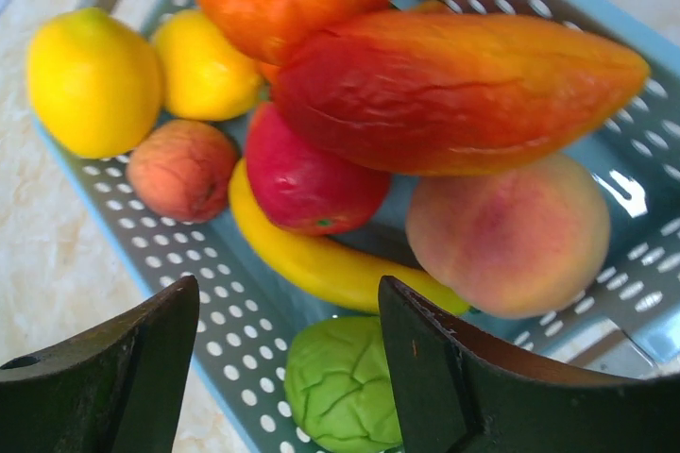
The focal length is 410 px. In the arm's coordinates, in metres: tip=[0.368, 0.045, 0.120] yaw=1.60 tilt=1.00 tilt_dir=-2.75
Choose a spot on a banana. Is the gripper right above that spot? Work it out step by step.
Banana: pixel (314, 263)
Spot straight below the gripper: (353, 273)
Offset right in the image: about -0.021 m
Offset up in the image: about 0.005 m
Image right, in the arm's axes = (cos(yaw), sin(yaw)) = (cos(1.60), sin(1.60)) = (-0.029, 1.000)
Image up, in the arm's axes = (-sin(yaw), cos(yaw)) = (-1.000, -0.029)
Move = offset right * image right + offset up * image up = -0.021 * (-0.029, 1.000) + 0.005 * (-1.000, -0.029) = (-0.004, -0.021) m
Target = tip + move = (0.368, 0.045) + (-0.004, -0.021) = (0.364, 0.024) m
Distance to move = sqrt((-0.004)^2 + (-0.021)^2) = 0.021 m
Lined up (within 0.02 m)? 0.021 >= 0.02, so no
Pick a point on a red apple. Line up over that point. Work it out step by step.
Red apple: pixel (312, 184)
Spot straight below the gripper: (353, 273)
Offset right in the image: about -0.006 m
Offset up in the image: about 0.041 m
Image right, in the arm's axes = (cos(yaw), sin(yaw)) = (cos(1.60), sin(1.60)) = (-0.029, 1.000)
Image up, in the arm's axes = (-sin(yaw), cos(yaw)) = (-1.000, -0.029)
Move = offset right * image right + offset up * image up = -0.006 * (-0.029, 1.000) + 0.041 * (-1.000, -0.029) = (-0.041, -0.007) m
Target = tip + move = (0.368, 0.045) + (-0.041, -0.007) = (0.327, 0.038) m
Distance to move = sqrt((-0.041)^2 + (-0.007)^2) = 0.042 m
Already lined up (within 0.02 m)? 0.042 >= 0.02, so no
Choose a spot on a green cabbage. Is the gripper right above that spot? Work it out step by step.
Green cabbage: pixel (342, 386)
Spot straight below the gripper: (353, 273)
Offset right in the image: about 0.005 m, ignoring height (the point only appears left of the landing spot because of the viewpoint)
Offset up in the image: about -0.047 m
Image right, in the arm's axes = (cos(yaw), sin(yaw)) = (cos(1.60), sin(1.60)) = (-0.029, 1.000)
Image up, in the arm's axes = (-sin(yaw), cos(yaw)) = (-1.000, -0.029)
Move = offset right * image right + offset up * image up = 0.005 * (-0.029, 1.000) + (-0.047) * (-1.000, -0.029) = (0.047, 0.006) m
Target = tip + move = (0.368, 0.045) + (0.047, 0.006) = (0.415, 0.051) m
Distance to move = sqrt(0.047^2 + 0.006^2) = 0.047 m
Lined up (within 0.02 m)? 0.047 >= 0.02, so no
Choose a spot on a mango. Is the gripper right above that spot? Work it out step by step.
Mango: pixel (467, 79)
Spot straight below the gripper: (353, 273)
Offset right in the image: about 0.062 m
Offset up in the image: about 0.061 m
Image right, in the arm's axes = (cos(yaw), sin(yaw)) = (cos(1.60), sin(1.60)) = (-0.029, 1.000)
Image up, in the arm's axes = (-sin(yaw), cos(yaw)) = (-1.000, -0.029)
Move = offset right * image right + offset up * image up = 0.062 * (-0.029, 1.000) + 0.061 * (-1.000, -0.029) = (-0.063, 0.060) m
Target = tip + move = (0.368, 0.045) + (-0.063, 0.060) = (0.305, 0.105) m
Distance to move = sqrt((-0.063)^2 + 0.060^2) = 0.087 m
Lined up (within 0.02 m)? 0.087 >= 0.02, so no
